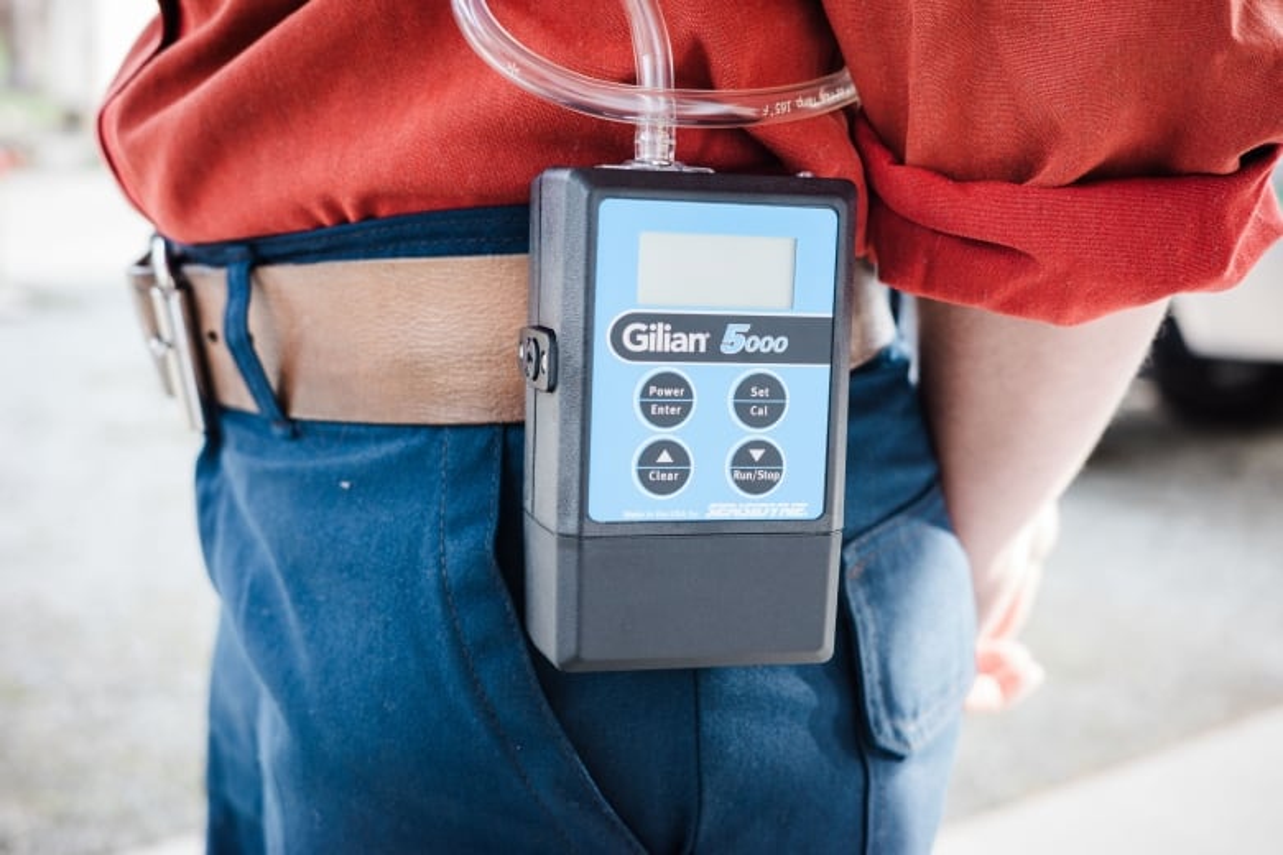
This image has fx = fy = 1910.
the camera and the silver belt buckle at (168, 329) less than 100 cm apart? Answer yes or no. Yes
Estimate how far from the lens the leather belt at (380, 337) is. Reply in plain English. Along the camera's viewing axis, the leather belt at (380, 337) is 52.8 cm out.
What's the depth of the belt loop at (245, 347) in this frame? Reply in plain English. In this image, the depth of the belt loop at (245, 347) is roughly 54.9 cm.
How far apart are the blue control panel at (709, 362) and the belt loop at (245, 347) in real space, point to point? Reply in plain English. The distance from the blue control panel at (709, 362) to the belt loop at (245, 347) is 14.2 cm.
The blue control panel at (709, 362) is how far from the camera? Reply in plain English. Relative to the camera, the blue control panel at (709, 362) sits at a depth of 49.5 cm.
How far is the gray device housing at (660, 558) from me, looking through this camera? Reply in plain English. The gray device housing at (660, 558) appears at a camera distance of 49.4 cm.
